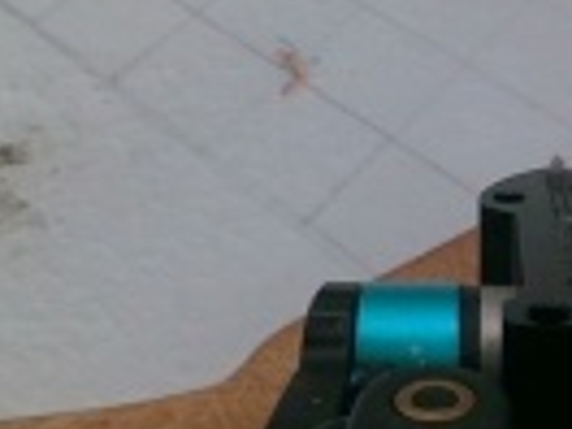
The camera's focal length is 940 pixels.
Is the surface at 253,175 at less than 200 millimetres from the camera?
Yep.
Distance of the surface at 275,179 from the lens in mm?
156 millimetres.
What depth does the camera see the surface at 478,392 at in mm?
66 millimetres.
Find which of the surface at 166,266 and the surface at 262,6 lies farther from the camera.
The surface at 262,6.
